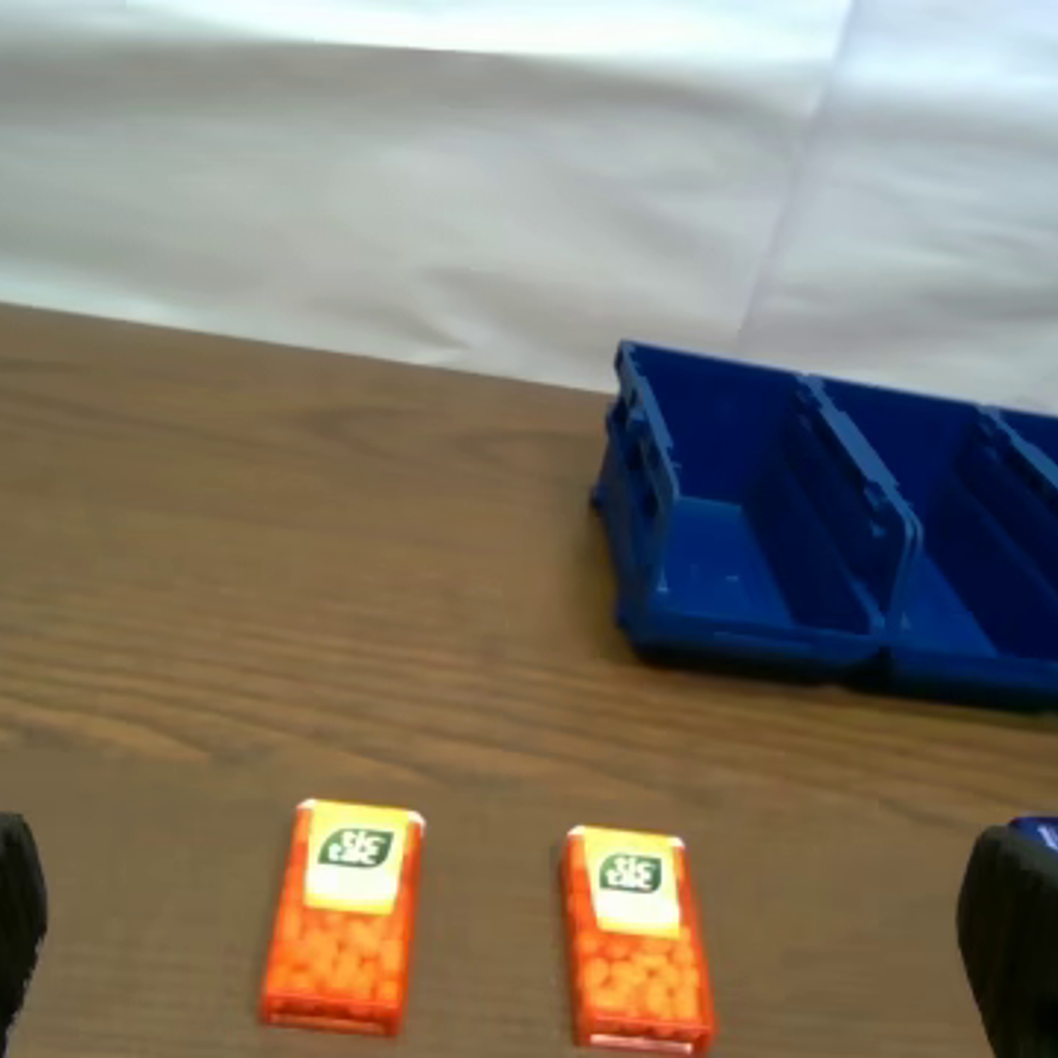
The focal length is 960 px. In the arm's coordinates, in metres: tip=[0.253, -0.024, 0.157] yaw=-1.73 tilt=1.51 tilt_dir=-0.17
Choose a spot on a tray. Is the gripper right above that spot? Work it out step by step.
Tray: pixel (974, 545)
Spot straight below the gripper: below the image
Gap right in the image ≈ 0.250 m
Gap up in the image ≈ 0.353 m
Image right, in the arm's axes = (cos(yaw), sin(yaw)) = (cos(-1.73), sin(-1.73)) = (-0.159, -0.987)
Image up, in the arm's axes = (-sin(yaw), cos(yaw)) = (0.987, -0.159)
Move = gap right · image right + gap up · image up = 0.250 · (-0.159, -0.987) + 0.353 · (0.987, -0.159) = (0.309, -0.303) m
Goal = tip + move = (0.253, -0.024) + (0.309, -0.303) = (0.562, -0.327) m
Distance to move = √(0.309² + (-0.303)²) = 0.433 m
Lined up (within 0.02 m)? 0.433 ≥ 0.02, so no
